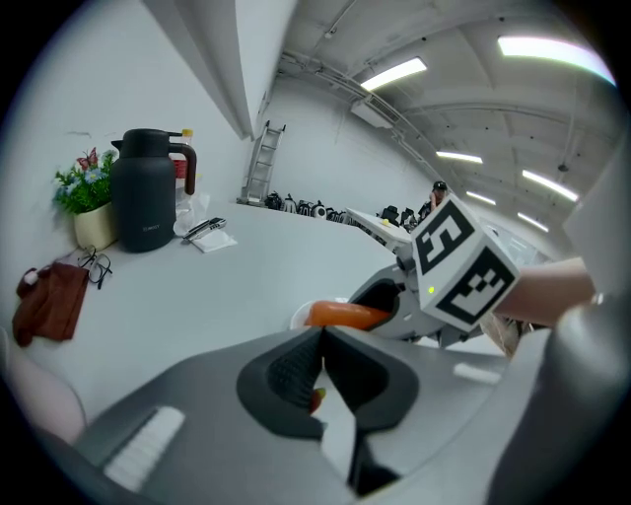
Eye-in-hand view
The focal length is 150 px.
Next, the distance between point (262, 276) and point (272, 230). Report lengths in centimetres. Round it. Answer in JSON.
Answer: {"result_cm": 23}
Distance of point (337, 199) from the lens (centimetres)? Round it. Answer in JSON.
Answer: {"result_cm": 366}
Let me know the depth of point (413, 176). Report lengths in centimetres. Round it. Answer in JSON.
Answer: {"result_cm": 407}
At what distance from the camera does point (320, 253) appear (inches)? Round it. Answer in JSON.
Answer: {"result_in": 16}
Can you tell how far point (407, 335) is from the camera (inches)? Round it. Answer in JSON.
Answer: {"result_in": 5}
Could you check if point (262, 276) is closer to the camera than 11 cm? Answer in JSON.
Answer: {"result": false}
